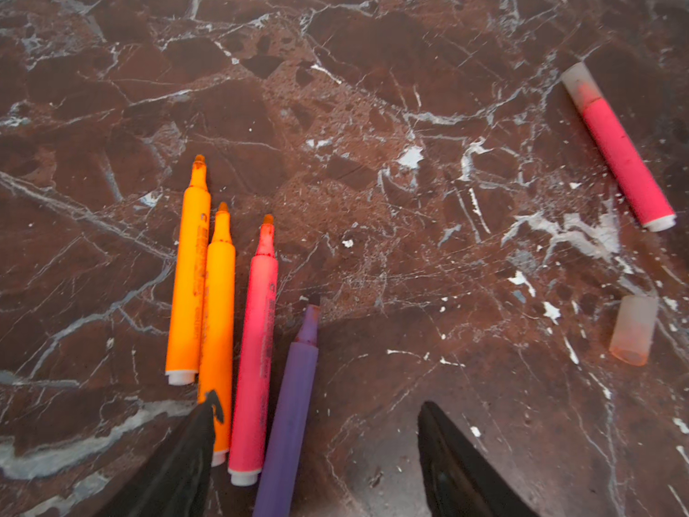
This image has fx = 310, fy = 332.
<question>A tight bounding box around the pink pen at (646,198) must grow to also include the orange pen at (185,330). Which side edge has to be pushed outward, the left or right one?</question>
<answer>left</answer>
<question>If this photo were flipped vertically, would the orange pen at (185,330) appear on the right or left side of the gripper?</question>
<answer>left</answer>
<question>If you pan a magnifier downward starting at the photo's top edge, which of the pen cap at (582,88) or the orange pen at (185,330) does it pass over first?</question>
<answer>the pen cap</answer>
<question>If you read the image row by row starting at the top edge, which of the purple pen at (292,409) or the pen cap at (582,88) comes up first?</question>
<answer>the pen cap</answer>
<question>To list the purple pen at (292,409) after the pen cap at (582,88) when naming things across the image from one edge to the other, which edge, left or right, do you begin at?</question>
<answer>right</answer>
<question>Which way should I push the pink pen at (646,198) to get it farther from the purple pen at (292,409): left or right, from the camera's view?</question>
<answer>right</answer>
